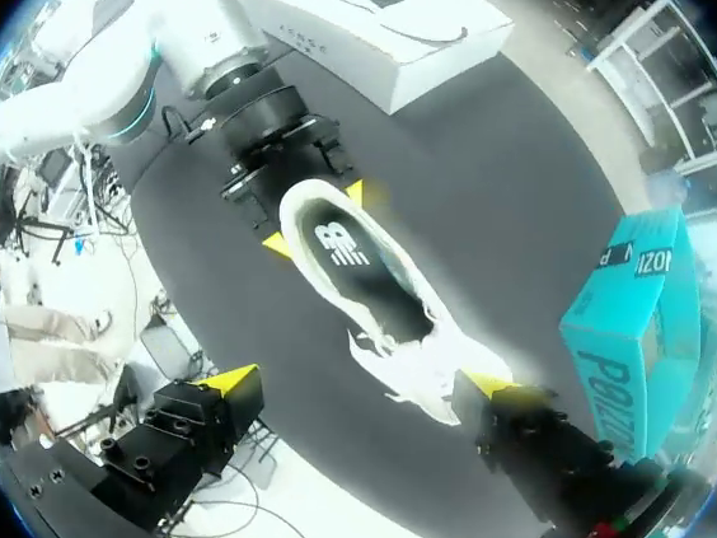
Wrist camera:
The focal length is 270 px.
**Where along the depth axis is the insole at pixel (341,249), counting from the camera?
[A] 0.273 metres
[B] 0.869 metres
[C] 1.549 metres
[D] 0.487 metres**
A

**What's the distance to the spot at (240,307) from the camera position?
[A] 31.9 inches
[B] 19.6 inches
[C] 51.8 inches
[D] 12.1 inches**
D

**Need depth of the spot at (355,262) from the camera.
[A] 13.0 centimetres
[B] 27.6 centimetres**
B

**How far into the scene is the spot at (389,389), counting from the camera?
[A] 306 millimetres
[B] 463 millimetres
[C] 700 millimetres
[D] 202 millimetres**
A

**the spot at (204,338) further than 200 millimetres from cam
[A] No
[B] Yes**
B

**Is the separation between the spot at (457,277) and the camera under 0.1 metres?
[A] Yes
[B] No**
B

